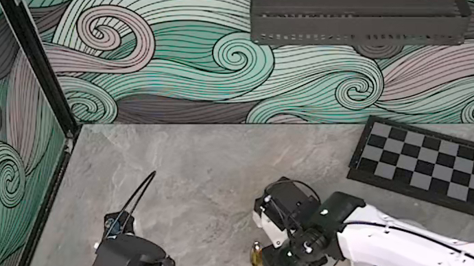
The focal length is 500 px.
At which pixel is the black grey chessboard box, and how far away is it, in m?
(407, 159), 1.124 m
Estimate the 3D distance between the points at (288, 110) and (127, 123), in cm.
41.1
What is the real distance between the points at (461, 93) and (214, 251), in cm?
70.4
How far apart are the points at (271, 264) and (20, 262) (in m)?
0.60
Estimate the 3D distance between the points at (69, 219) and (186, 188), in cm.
25.4
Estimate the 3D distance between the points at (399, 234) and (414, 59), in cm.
65.9
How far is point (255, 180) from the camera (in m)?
1.13
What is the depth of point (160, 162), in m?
1.17
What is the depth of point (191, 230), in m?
1.05
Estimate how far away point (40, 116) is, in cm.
115.7
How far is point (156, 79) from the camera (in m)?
1.18
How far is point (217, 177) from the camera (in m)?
1.14
